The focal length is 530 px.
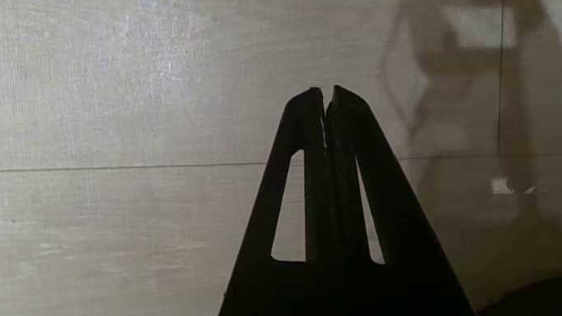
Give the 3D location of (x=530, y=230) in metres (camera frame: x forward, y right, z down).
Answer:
(0.542, 0.252, 0.073)

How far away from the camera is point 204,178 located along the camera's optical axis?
0.541 metres

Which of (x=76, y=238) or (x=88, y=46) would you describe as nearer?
(x=88, y=46)

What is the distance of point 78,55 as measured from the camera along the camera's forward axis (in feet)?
1.699

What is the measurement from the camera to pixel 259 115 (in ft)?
1.721

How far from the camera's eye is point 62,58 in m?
0.519

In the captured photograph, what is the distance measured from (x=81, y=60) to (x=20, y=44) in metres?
0.063

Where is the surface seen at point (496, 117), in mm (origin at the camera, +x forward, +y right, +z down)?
(518, 210, -40)

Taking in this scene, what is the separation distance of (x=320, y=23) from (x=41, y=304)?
41.8cm

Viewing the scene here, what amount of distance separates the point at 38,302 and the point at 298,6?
1.362ft

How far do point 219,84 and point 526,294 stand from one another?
37.8cm

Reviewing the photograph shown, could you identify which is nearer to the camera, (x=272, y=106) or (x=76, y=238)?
(x=272, y=106)

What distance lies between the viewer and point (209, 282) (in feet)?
1.858

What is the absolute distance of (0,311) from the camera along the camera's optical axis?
1.919 feet

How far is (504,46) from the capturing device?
1.648ft

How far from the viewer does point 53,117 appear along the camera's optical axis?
53.3 centimetres

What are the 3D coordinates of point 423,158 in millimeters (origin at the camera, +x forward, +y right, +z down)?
(530, 142, 0)

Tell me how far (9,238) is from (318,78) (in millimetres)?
365

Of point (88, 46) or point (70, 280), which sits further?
point (70, 280)

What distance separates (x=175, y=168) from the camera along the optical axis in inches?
21.22

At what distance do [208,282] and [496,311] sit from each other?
0.970 feet
